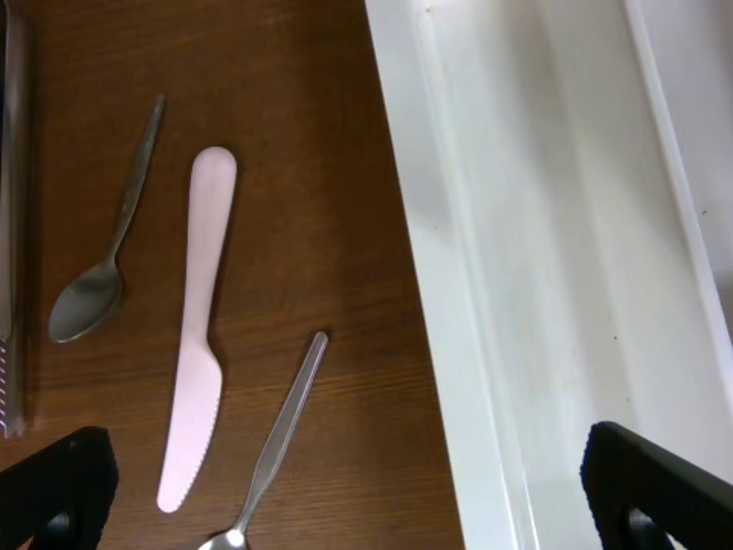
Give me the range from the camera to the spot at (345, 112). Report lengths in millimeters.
241 millimeters

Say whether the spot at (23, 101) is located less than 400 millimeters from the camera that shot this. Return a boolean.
true

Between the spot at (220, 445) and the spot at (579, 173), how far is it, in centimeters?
20.6 centimeters

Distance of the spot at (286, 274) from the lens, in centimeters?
23.7 centimeters

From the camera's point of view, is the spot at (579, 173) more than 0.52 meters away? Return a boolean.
false

